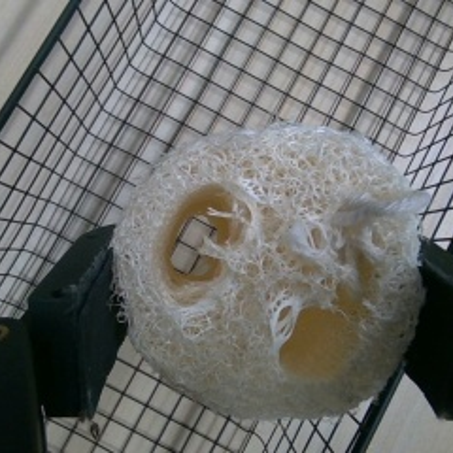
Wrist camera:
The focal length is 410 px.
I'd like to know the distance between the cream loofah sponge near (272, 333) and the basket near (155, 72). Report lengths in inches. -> approximately 6.7 inches
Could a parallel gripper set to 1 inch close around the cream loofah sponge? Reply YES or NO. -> NO
